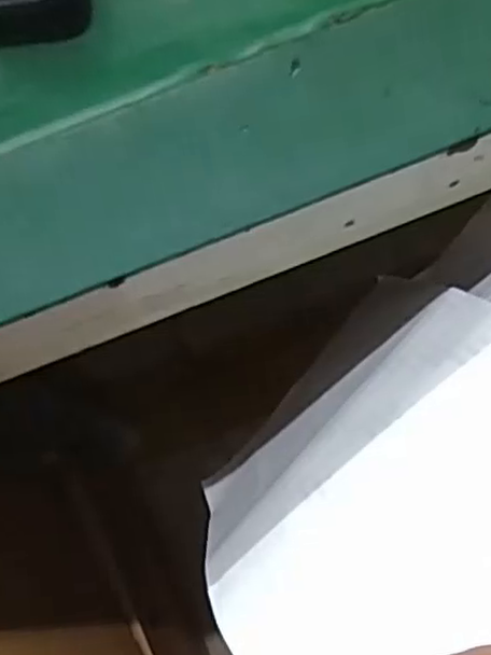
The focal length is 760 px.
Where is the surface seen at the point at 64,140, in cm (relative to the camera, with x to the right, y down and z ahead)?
(-5.6, -5.5, 27.1)

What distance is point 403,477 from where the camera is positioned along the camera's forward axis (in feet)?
0.950

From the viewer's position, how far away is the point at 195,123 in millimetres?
275

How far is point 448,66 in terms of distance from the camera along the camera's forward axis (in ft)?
0.886

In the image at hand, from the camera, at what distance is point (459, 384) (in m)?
0.291

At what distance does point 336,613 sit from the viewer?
0.279 meters

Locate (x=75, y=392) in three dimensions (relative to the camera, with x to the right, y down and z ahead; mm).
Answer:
(-197, 85, 929)

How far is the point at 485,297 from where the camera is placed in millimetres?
312

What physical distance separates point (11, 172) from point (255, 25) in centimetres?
9.7

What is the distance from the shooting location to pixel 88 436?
0.936 metres

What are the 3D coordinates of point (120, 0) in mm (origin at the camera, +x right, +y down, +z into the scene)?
(-41, -106, 301)

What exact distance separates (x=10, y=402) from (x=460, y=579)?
1.685ft

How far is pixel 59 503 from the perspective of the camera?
2.317 feet

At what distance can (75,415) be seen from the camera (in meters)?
0.926

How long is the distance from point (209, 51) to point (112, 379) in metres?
0.704
